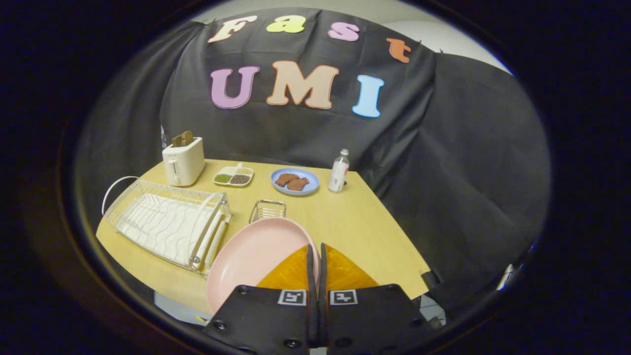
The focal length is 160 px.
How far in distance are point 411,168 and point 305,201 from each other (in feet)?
2.525

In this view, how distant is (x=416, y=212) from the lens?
0.883m

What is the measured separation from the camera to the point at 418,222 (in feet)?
2.789

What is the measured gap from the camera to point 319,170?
2.808ft

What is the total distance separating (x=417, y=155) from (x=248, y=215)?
3.327ft

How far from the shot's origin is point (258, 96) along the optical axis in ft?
2.336

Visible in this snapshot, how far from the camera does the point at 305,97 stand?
752mm

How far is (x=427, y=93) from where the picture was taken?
727mm

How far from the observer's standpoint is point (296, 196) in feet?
2.000

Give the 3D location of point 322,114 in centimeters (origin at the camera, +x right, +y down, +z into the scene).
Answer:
(2.2, -43.9, 81.7)

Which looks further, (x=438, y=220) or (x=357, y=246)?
(x=438, y=220)

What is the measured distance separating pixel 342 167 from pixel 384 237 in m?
0.335

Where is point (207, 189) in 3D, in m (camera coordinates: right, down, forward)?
(-0.448, 0.024, 0.545)

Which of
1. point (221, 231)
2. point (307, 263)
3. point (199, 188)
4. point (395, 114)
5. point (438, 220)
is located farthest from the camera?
point (395, 114)

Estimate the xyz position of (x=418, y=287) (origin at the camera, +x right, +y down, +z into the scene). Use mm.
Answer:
(288, 342, 297)

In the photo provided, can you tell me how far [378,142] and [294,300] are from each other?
100.8 cm

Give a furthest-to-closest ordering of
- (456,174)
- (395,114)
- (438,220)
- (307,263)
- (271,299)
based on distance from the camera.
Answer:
(395,114), (438,220), (456,174), (307,263), (271,299)

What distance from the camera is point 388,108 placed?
80.3 cm

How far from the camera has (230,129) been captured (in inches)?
31.06

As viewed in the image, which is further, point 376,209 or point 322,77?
point 322,77

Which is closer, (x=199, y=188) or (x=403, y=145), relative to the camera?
(x=199, y=188)

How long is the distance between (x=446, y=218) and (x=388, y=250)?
0.543 metres

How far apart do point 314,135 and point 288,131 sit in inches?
5.91
